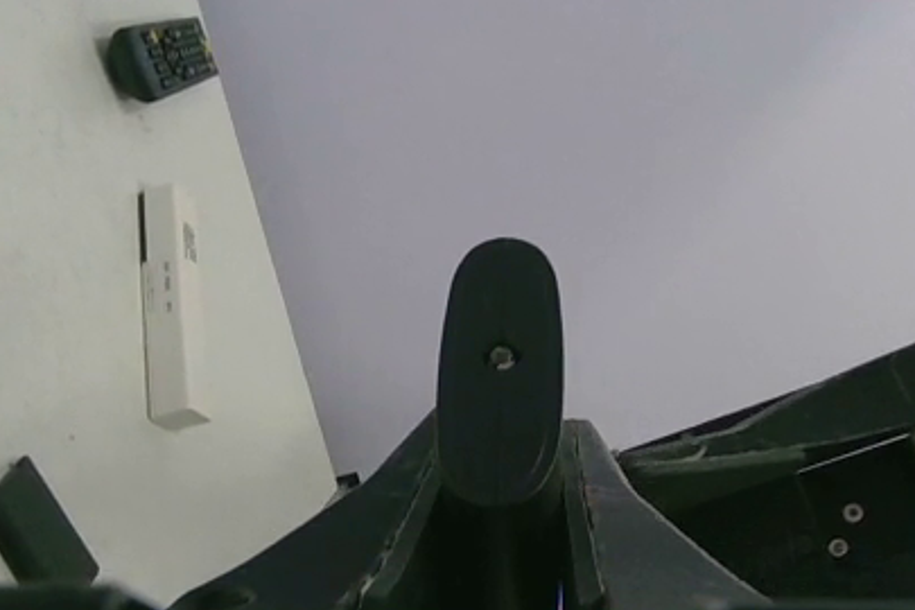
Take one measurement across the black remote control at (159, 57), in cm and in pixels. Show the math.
Real span ≈ 4.7 cm
Edge pixels: (148, 24), (171, 93)
Span in the image = √((171 − 148)² + (93 − 24)²) = 73 px
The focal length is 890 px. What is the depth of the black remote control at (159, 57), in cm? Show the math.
Depth = focal length × real span ÷ span in the image = 890 × 4.7 ÷ 73 = 57.3 cm
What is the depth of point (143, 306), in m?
0.520
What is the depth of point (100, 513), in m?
0.427
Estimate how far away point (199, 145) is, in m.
0.673
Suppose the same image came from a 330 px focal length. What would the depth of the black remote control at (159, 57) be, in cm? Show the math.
Depth = focal length × real span ÷ span in the image = 330 × 4.7 ÷ 73 = 21.2 cm
